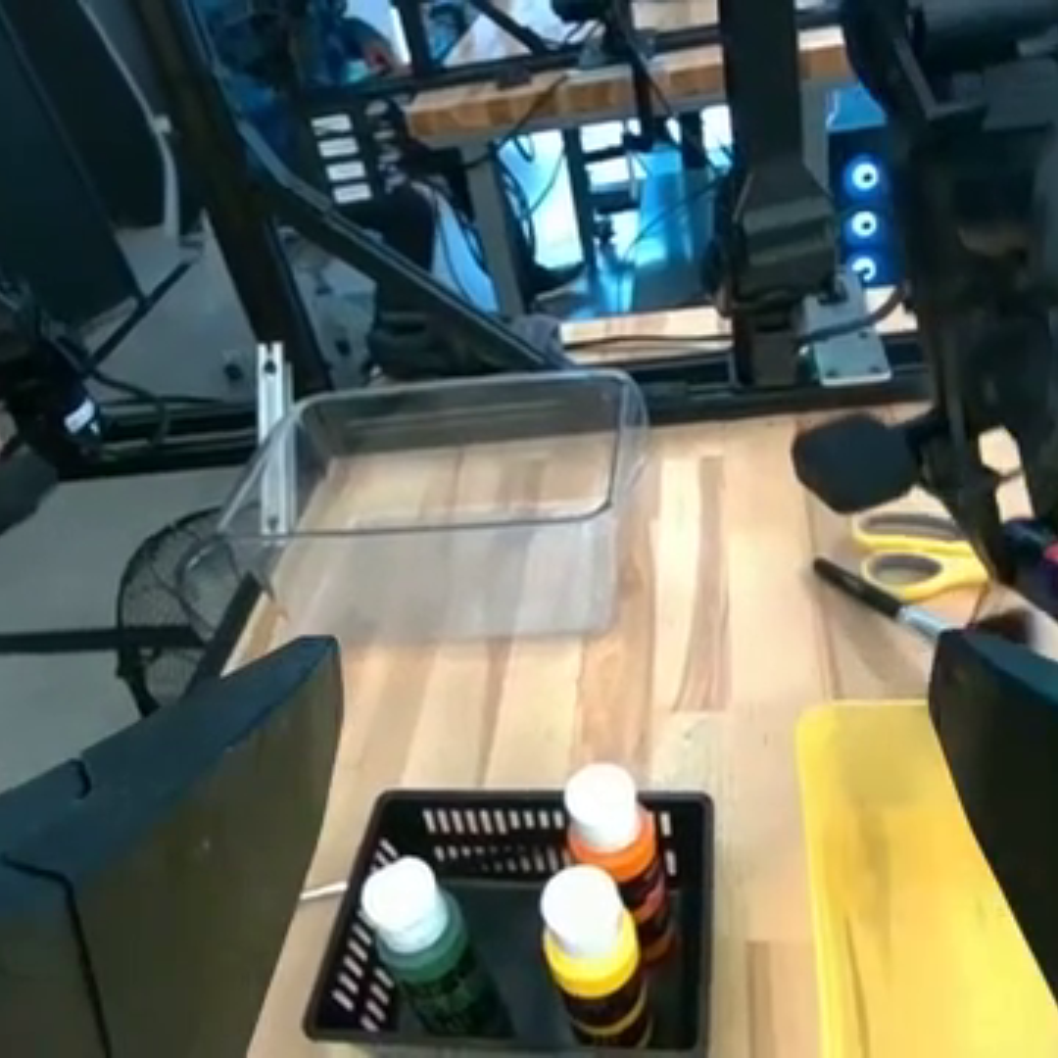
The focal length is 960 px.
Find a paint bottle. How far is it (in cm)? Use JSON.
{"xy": [592, 950], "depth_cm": 33.2}
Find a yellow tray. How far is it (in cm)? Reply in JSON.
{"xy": [933, 988], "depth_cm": 38.5}
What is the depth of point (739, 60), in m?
0.569
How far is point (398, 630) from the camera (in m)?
0.593
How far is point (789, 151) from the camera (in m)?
0.597
